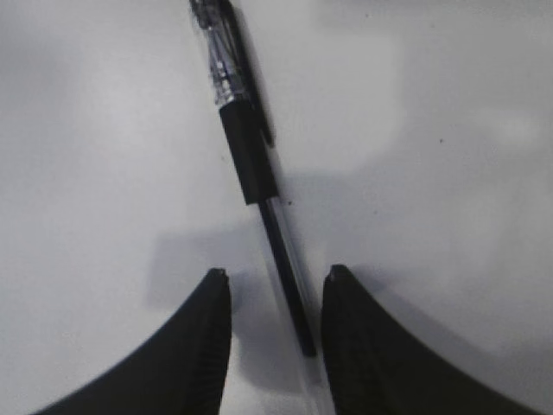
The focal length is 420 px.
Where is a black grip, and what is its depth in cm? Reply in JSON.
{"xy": [248, 150], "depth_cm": 12.2}
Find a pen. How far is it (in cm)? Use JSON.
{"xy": [237, 95], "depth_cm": 12.5}
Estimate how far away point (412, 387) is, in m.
0.065
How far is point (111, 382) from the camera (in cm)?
6.8
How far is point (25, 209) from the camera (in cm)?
13.8
